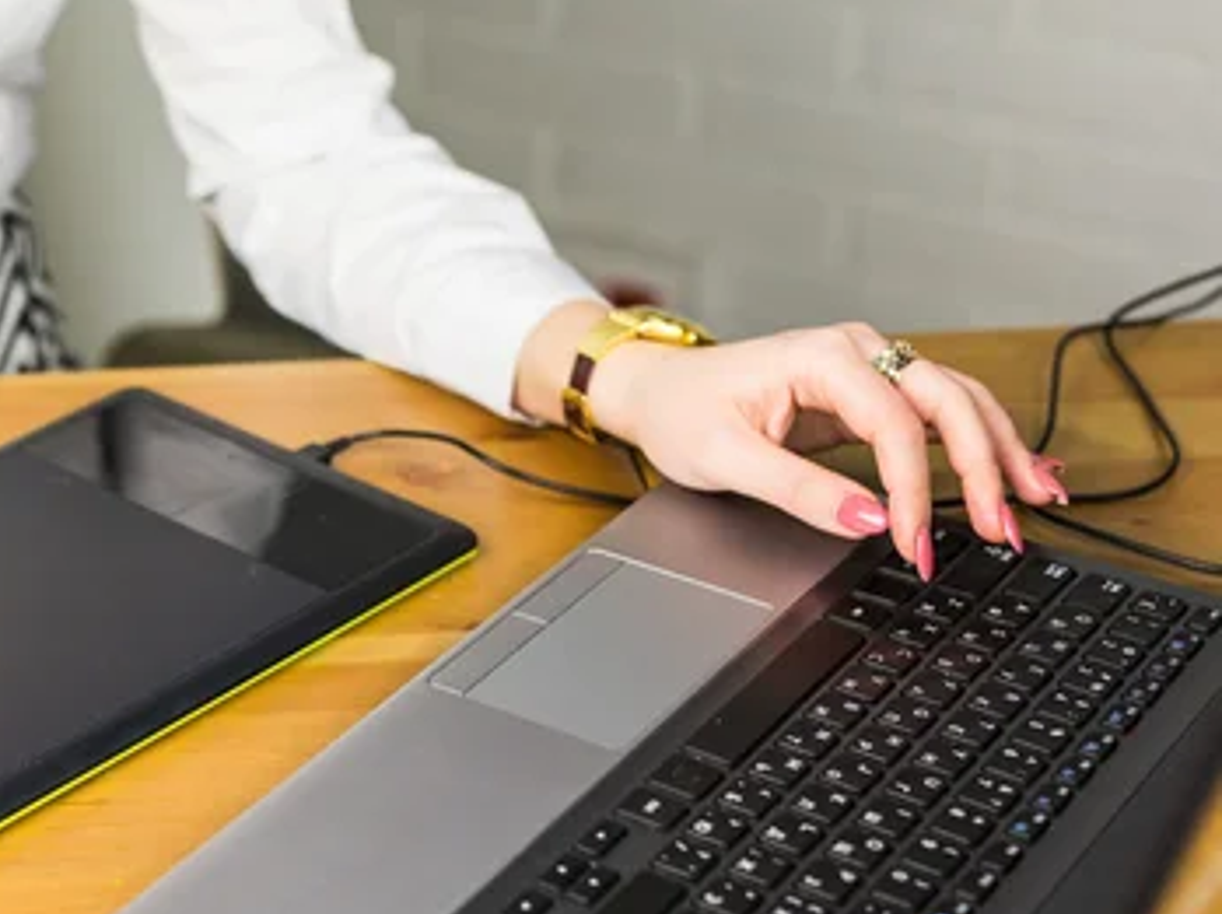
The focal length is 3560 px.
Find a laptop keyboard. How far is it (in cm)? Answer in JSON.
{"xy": [786, 870], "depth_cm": 105.1}
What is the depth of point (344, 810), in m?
1.093
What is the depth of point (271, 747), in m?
1.161
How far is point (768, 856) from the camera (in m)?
1.055
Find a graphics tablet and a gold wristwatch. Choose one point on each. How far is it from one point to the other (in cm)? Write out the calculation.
Graphics tablet: at (43, 628), depth ≈ 119.4 cm
Gold wristwatch: at (611, 341), depth ≈ 133.8 cm
Gap in the image plane ≈ 23.4 cm
Depth gap = 133.8 - 119.4 = 14.4 cm
Total distance = √(gap in the image plane² + depth gap²) = √(23.4² + 14.4²) = 27.5 cm
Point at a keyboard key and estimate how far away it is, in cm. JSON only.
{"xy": [775, 691], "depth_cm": 113.6}
